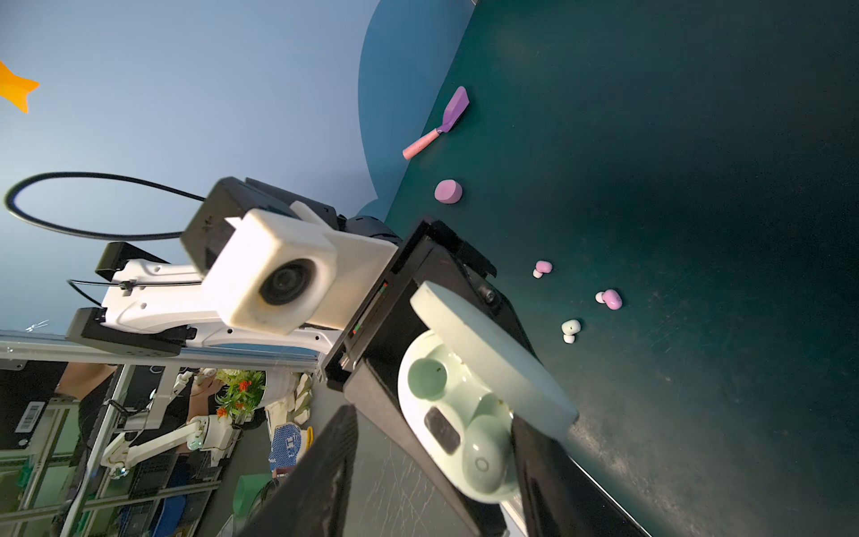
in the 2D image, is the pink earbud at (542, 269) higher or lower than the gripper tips higher
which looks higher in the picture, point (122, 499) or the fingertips the fingertips
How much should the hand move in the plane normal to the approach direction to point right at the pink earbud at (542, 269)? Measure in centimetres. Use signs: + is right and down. +15.4, +12.4
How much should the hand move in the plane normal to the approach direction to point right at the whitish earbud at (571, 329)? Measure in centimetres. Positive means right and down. +17.0, +15.9
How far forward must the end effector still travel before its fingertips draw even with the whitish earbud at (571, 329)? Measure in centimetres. 21.7
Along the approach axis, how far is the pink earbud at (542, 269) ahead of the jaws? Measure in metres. 0.289
